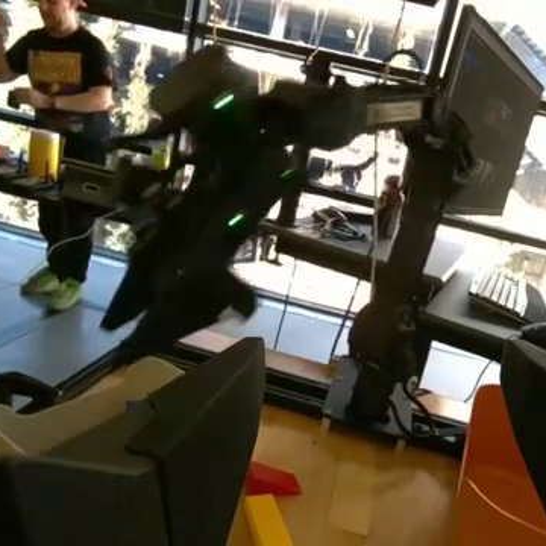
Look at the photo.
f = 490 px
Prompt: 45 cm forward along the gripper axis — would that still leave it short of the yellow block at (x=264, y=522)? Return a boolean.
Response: false

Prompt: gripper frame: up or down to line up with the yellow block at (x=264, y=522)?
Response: down

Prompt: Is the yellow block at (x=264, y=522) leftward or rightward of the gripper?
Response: left

